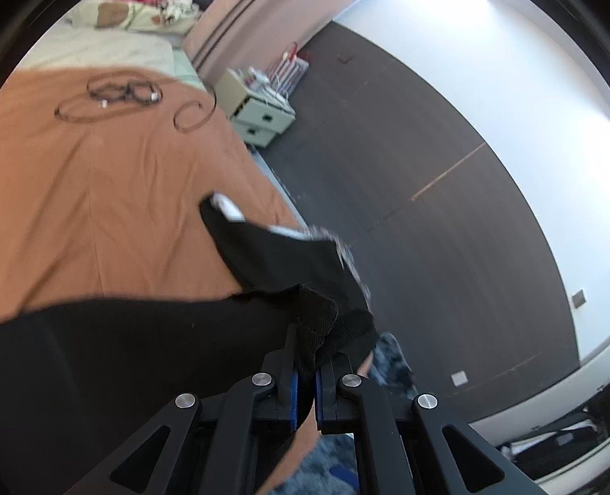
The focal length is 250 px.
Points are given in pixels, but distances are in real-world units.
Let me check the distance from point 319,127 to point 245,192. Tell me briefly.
Close to 1000 mm.

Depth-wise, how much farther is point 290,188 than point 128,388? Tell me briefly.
Around 1286 mm deeper.

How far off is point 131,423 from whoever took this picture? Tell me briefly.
It's 132 mm away.

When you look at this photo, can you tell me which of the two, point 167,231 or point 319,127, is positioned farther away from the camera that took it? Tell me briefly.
It's point 319,127.

